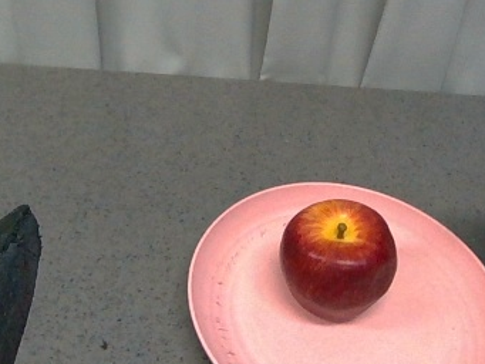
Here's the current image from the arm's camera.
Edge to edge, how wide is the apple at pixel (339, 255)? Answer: 7.7 centimeters
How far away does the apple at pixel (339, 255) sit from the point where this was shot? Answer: 37.2 centimeters
